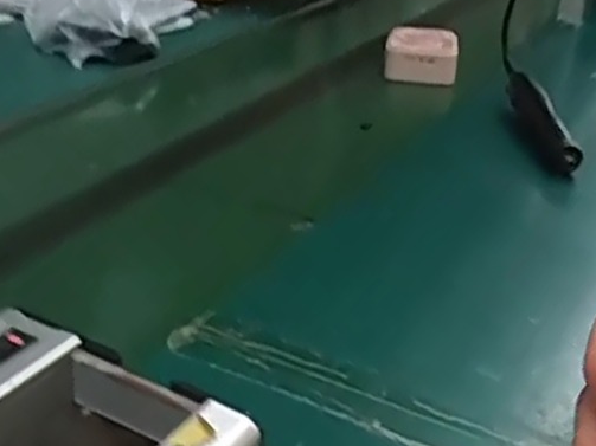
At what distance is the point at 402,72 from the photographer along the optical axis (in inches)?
45.63

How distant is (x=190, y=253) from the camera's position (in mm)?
1409

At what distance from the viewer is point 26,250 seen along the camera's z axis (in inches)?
42.70

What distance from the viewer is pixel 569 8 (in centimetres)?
148.3

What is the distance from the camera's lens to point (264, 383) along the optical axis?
0.56 meters

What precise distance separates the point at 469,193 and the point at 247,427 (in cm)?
80.1

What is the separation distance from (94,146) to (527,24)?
2.586 ft

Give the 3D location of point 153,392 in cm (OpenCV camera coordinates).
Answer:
(-5.4, 6.4, 32.5)

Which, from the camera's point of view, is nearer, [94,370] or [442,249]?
[94,370]

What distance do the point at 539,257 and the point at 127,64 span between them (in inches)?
23.62

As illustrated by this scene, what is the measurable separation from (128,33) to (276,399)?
74.7 centimetres

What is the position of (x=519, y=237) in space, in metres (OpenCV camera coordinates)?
(0.266, 0.017, 1.015)

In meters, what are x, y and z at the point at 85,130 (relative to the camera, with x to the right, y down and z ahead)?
(-0.281, -0.122, 1.168)

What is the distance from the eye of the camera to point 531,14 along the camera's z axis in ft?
4.84

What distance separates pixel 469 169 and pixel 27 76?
1.929 feet

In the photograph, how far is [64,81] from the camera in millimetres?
1140

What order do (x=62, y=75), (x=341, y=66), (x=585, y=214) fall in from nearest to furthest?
(x=585, y=214) < (x=62, y=75) < (x=341, y=66)

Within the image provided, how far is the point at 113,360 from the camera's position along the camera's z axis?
1.101 ft

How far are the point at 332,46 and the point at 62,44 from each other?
0.71 m

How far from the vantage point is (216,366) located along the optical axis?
56.7 centimetres

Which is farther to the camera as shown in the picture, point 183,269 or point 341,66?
point 341,66

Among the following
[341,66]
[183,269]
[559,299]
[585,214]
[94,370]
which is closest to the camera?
[94,370]

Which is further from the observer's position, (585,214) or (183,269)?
(183,269)
